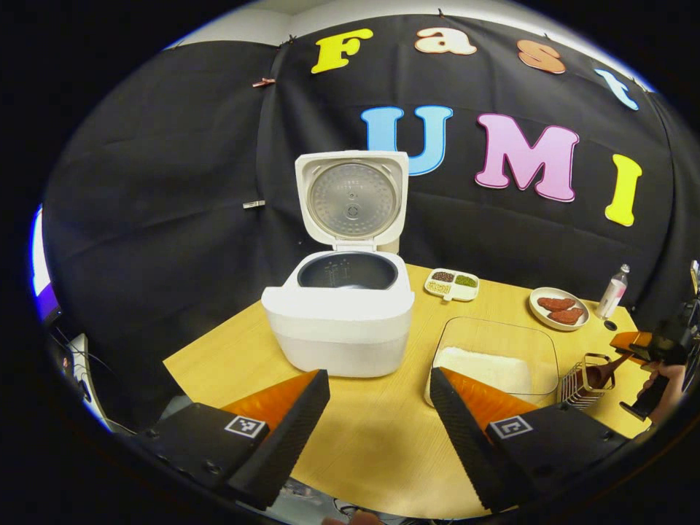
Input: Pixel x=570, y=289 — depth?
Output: 53.6 centimetres
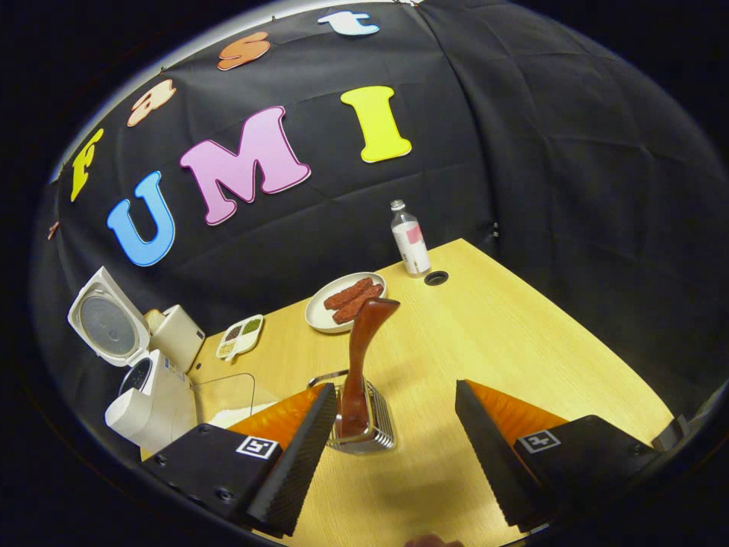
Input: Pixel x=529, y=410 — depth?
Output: 7.9 centimetres
